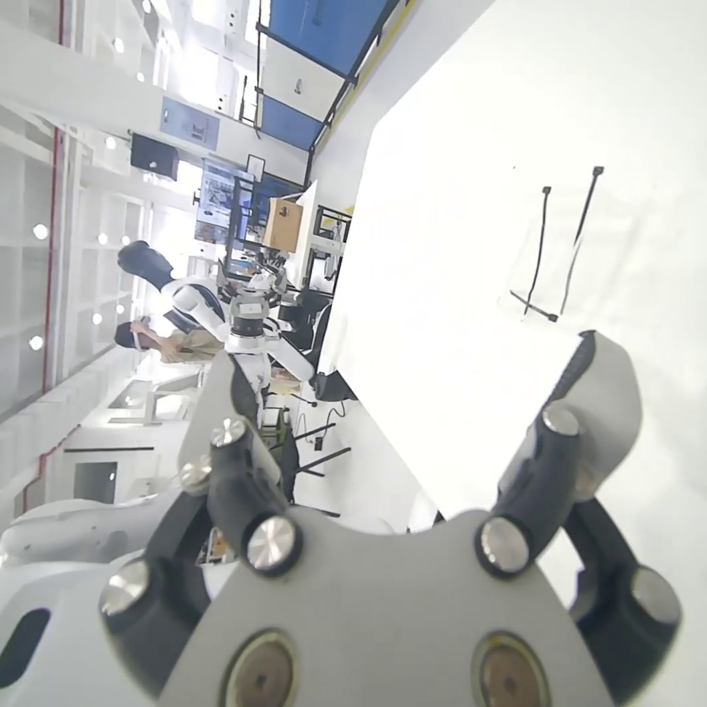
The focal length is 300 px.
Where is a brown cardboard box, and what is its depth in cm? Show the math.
Pixel: (285, 214)
Edge pixels: (278, 250), (287, 200)
Span in the image = √((287 - 278)² + (250 - 200)²) = 51 px
Actual span ≈ 30.1 cm
Distance = focal length · actual span / span in the image = 300 · 30.1 / 51 = 177.1 cm
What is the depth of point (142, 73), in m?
3.981
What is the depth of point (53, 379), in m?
4.252
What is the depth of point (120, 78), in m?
3.729
